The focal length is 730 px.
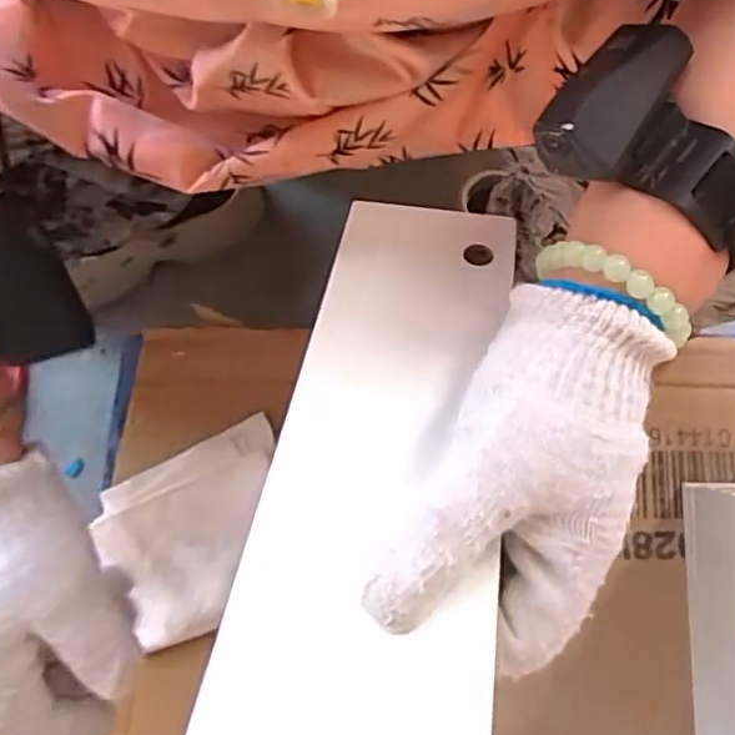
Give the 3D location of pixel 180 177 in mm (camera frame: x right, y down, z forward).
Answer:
(-98, -107, 413)

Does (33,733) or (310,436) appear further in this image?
(33,733)

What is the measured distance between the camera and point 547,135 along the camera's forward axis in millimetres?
238

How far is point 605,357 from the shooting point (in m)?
0.238

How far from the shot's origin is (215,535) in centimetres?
60.6

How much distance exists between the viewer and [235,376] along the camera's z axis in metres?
0.627

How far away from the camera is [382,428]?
11.43 inches

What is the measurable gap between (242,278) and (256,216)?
0.219 feet

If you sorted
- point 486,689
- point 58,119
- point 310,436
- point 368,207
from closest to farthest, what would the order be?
1. point 486,689
2. point 310,436
3. point 368,207
4. point 58,119

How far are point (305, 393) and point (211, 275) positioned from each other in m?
0.494

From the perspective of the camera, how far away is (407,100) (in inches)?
14.57

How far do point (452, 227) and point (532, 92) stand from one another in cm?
9.6

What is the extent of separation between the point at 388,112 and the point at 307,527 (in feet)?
0.711

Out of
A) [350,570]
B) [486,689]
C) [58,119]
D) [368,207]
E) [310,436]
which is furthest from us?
[58,119]

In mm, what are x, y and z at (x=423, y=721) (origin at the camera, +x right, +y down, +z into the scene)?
(19, 96, 232)

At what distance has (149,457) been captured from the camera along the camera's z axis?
0.630 m

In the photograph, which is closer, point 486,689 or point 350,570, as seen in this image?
point 486,689

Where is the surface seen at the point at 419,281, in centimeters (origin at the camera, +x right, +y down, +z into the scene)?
(2.5, -4.1, 33.4)

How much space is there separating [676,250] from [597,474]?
8.4cm

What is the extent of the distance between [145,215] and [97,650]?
0.382m

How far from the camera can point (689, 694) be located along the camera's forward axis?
1.851 feet

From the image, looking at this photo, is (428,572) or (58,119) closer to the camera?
(428,572)

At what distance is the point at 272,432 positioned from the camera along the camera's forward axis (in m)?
0.620
